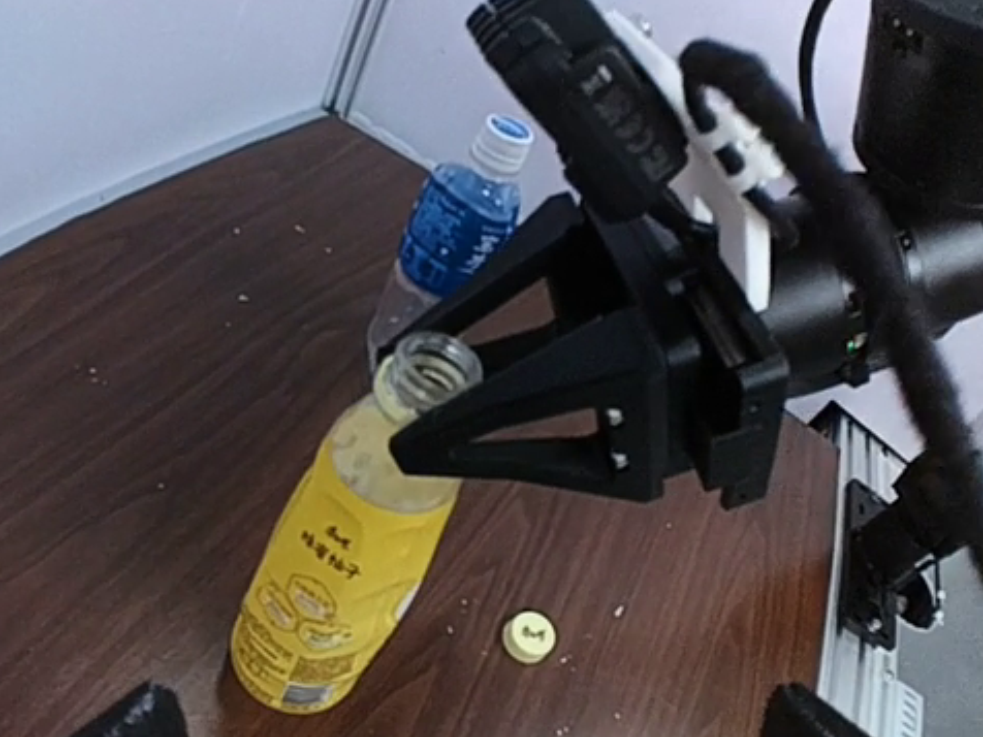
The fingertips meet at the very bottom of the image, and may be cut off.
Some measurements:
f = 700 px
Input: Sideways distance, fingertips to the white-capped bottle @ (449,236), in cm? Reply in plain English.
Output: Relative to the jaws, the side-to-side position of the white-capped bottle @ (449,236) is 1.5 centimeters left.
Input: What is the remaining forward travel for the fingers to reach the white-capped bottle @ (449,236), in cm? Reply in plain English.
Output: Projected onto the approach axis, the distance from the fingertips to the white-capped bottle @ (449,236) comes to 34.7 centimeters.
